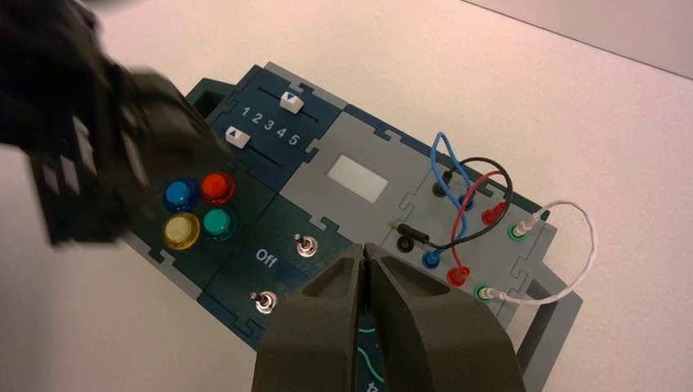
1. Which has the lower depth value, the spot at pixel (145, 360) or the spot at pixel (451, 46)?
The spot at pixel (145, 360).
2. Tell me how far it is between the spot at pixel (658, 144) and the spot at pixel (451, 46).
24.3 cm.
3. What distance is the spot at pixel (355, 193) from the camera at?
29.9 cm.
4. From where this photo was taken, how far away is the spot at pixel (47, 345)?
31.7 cm.
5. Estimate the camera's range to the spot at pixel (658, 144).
35.6 cm.
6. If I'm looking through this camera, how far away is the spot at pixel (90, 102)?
15.6 cm.
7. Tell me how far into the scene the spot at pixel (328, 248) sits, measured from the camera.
28.4 cm.
